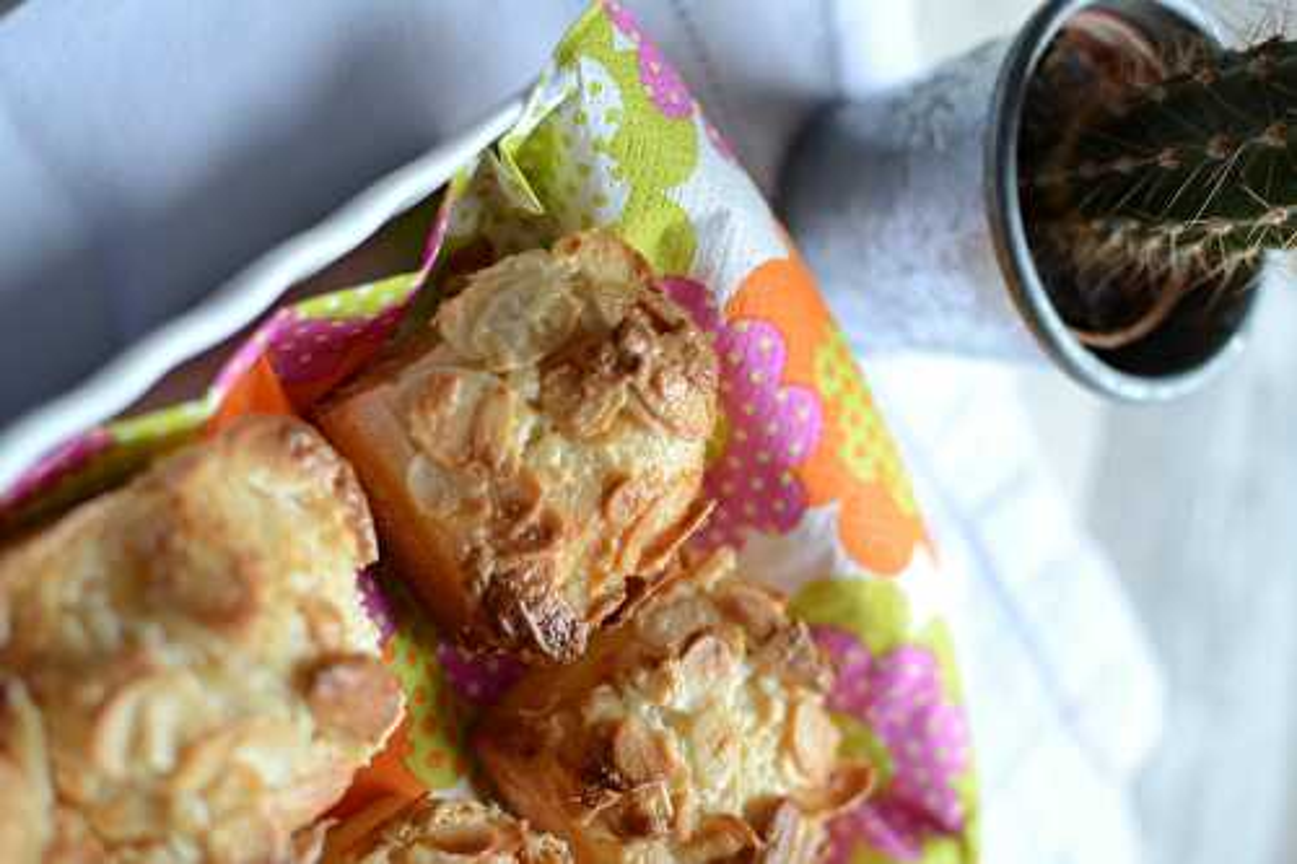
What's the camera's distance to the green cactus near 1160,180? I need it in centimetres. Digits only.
38.3
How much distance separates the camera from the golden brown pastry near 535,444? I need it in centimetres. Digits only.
34.5
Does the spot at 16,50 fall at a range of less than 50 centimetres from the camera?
Yes
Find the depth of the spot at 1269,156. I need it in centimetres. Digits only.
36.7
